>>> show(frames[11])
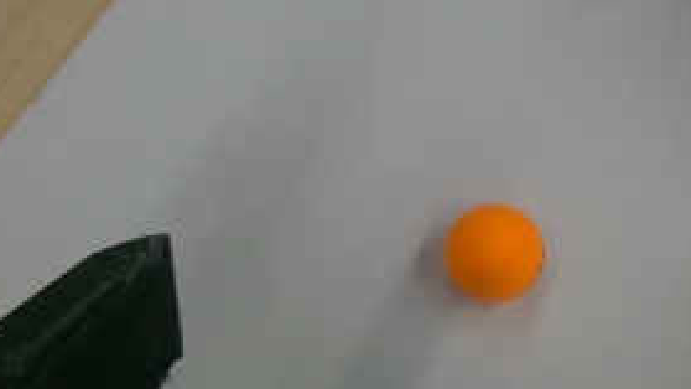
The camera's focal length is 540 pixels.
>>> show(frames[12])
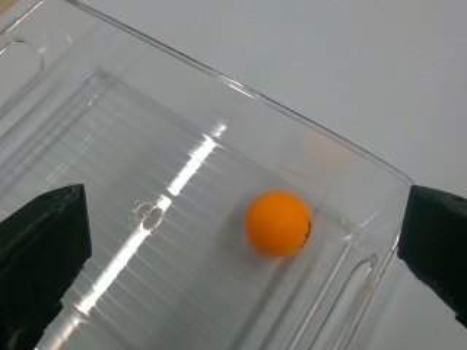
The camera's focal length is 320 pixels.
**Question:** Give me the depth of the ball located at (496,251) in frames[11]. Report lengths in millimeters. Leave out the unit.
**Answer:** 210

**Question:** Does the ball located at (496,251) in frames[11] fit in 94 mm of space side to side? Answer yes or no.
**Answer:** Yes.

